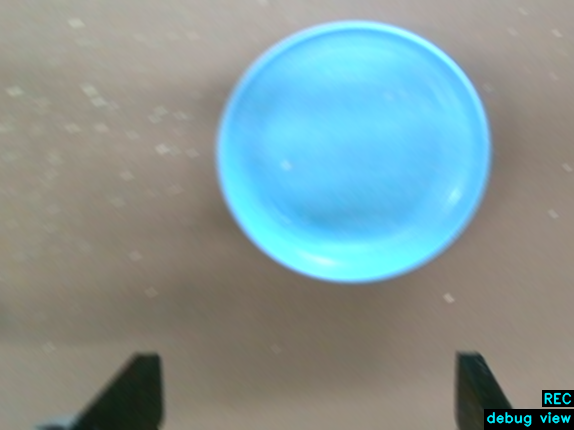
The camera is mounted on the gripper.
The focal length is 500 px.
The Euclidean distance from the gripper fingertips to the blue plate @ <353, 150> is 23 cm.
